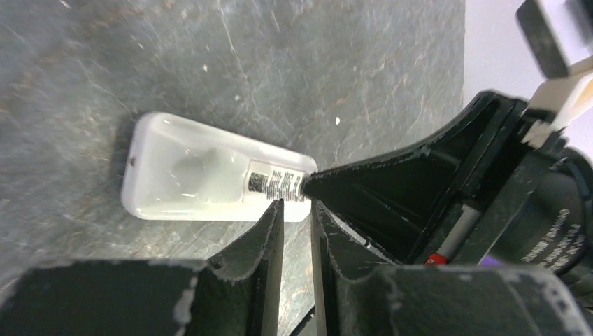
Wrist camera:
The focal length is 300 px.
| point x=268, y=187-point x=130, y=236 closer to camera | point x=130, y=236 |
| point x=315, y=92-point x=563, y=22 closer to camera | point x=563, y=22 |
| point x=382, y=40-point x=506, y=162 closer to camera | point x=506, y=162 |
| point x=393, y=112 depth (from camera) | 36.1 centimetres |
